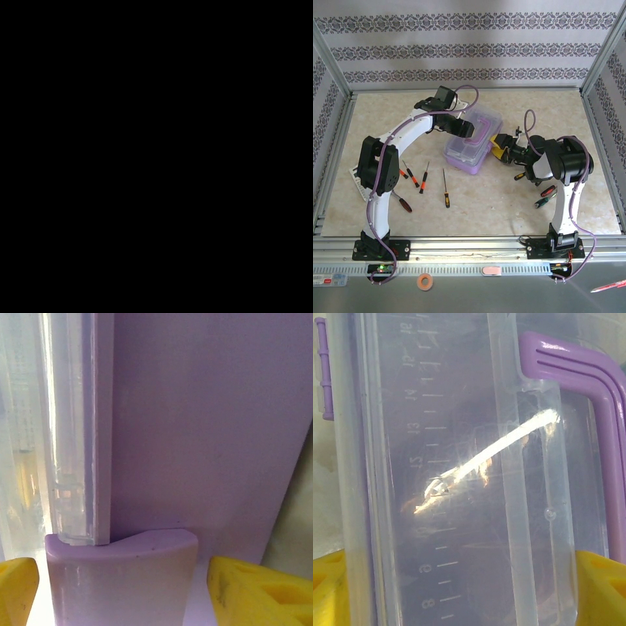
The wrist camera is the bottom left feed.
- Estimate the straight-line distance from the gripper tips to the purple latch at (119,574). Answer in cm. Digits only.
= 1.2
